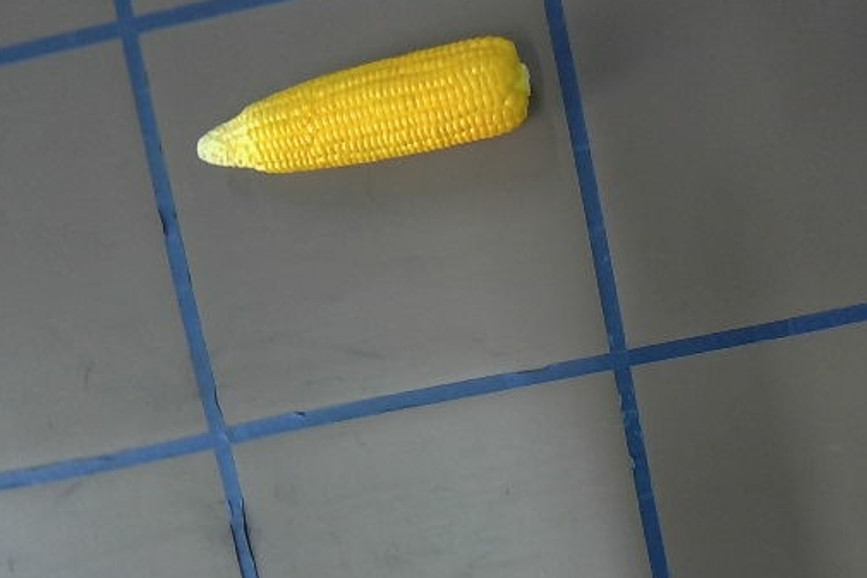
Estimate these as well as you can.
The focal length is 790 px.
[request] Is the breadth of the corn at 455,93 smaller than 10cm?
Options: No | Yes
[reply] Yes
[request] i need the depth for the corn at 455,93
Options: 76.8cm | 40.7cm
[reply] 40.7cm
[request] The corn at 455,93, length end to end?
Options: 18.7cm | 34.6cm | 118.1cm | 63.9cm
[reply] 18.7cm
